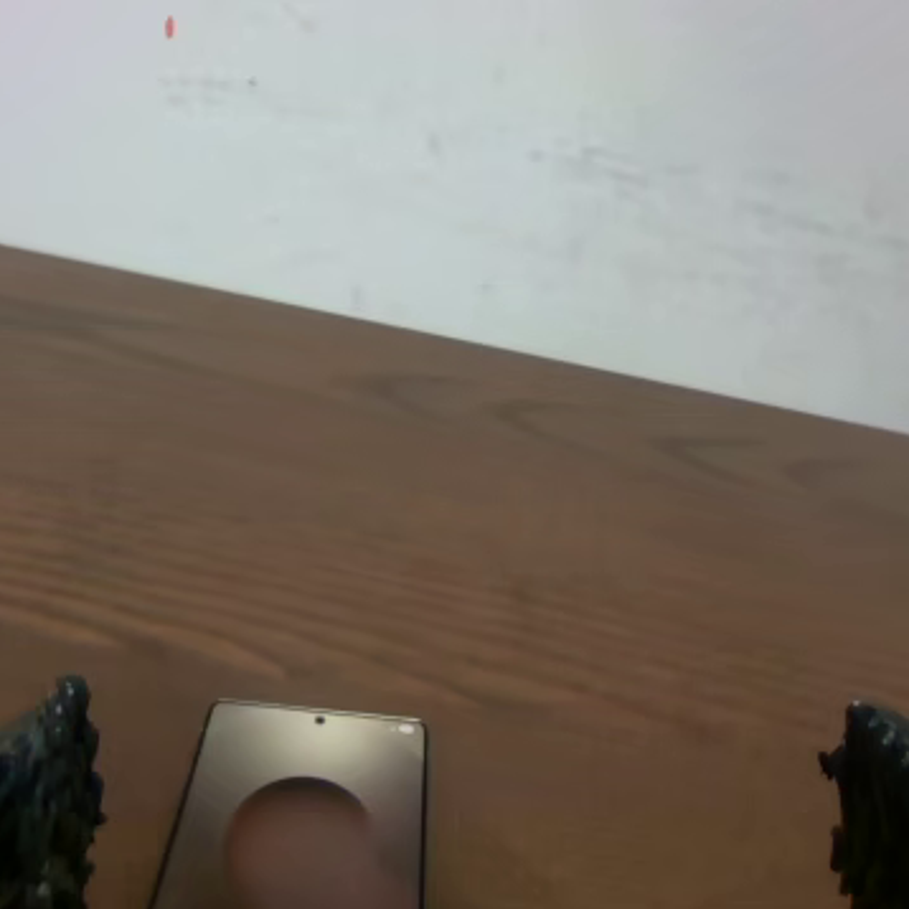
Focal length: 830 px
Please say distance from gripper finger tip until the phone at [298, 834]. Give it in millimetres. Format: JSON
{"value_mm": 196}
